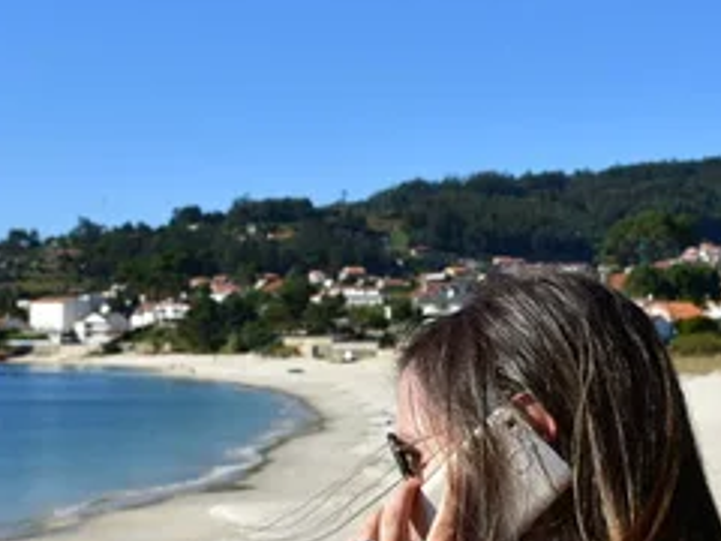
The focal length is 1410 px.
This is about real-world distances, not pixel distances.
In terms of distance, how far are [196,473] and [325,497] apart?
31.2 metres

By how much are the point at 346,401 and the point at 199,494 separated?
3226cm

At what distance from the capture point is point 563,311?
1329 millimetres

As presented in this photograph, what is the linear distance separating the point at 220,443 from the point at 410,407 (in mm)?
40040

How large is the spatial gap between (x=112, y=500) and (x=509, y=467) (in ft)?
88.4

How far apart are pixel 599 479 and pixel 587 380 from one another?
93 millimetres

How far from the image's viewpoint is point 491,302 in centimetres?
138

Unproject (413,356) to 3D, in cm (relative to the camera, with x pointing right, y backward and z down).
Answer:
(5, -140, 9)

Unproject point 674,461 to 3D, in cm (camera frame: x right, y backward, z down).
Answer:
(29, -126, 17)

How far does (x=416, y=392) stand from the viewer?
1360mm

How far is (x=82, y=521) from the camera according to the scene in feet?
79.0

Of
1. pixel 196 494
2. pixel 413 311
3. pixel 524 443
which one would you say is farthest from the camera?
pixel 196 494

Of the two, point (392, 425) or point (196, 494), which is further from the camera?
point (196, 494)

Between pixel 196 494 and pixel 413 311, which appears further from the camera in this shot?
pixel 196 494

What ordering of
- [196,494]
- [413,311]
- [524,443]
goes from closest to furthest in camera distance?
[524,443] < [413,311] < [196,494]

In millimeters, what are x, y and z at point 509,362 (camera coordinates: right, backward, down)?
(140, -1313, 87)

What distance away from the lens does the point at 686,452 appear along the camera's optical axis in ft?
4.20

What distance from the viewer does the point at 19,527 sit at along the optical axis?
78.0 ft

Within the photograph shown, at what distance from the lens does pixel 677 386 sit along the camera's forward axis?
1323mm

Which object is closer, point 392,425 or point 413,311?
point 392,425

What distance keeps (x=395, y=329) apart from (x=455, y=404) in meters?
0.42

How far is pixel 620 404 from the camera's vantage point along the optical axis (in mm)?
1272

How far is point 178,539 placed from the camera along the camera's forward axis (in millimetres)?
20825
